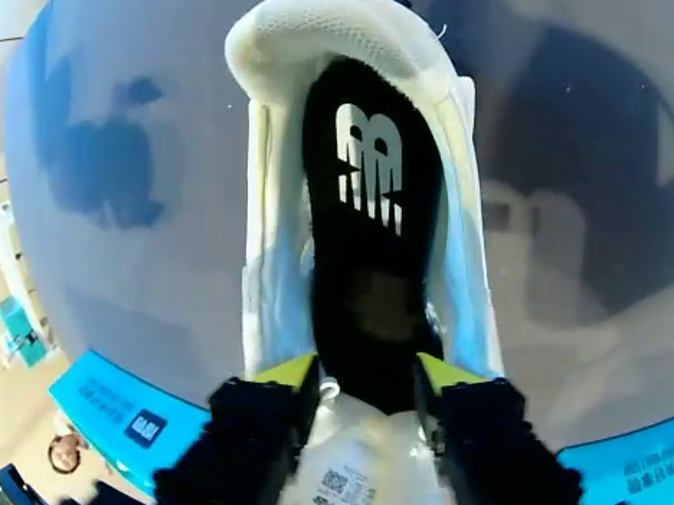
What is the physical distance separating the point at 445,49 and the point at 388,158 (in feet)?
0.25

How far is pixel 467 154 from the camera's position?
2.92 inches

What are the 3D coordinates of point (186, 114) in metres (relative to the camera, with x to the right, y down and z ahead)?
(-0.112, -0.097, 0.186)

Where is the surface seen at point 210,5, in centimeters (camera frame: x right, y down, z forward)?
(-9.6, -17.1, 14.8)

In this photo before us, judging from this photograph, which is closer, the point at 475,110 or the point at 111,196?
the point at 475,110

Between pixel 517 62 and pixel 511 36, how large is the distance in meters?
0.02

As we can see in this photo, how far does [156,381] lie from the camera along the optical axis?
36.2 centimetres

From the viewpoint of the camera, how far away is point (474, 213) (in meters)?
0.08

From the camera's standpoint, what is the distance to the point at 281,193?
0.349 feet

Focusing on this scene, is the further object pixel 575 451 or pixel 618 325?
pixel 575 451

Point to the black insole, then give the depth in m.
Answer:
(369, 210), 0.137 m

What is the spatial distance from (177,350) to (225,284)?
0.14 m

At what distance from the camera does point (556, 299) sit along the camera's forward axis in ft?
0.54

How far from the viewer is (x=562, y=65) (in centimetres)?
11.0

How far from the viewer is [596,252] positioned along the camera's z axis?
0.14 meters

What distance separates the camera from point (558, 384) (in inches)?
7.49

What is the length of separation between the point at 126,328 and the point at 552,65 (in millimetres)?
501

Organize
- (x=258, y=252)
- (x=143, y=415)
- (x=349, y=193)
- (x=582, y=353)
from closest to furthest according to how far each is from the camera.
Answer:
1. (x=258, y=252)
2. (x=349, y=193)
3. (x=582, y=353)
4. (x=143, y=415)
